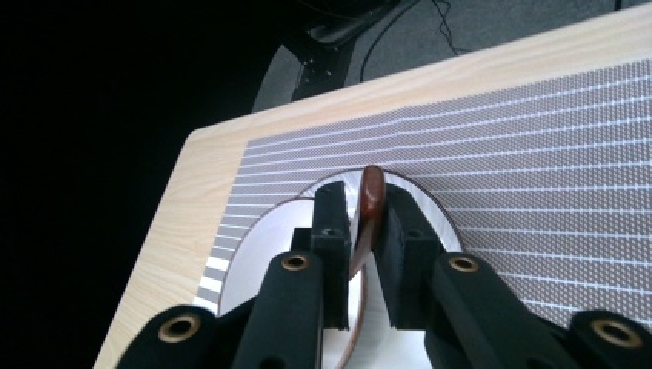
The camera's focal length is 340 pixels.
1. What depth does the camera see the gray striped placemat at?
Roughly 19.0cm
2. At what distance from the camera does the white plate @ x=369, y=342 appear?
Roughly 15.7cm
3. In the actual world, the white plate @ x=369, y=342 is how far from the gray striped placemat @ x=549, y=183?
Roughly 13.5cm
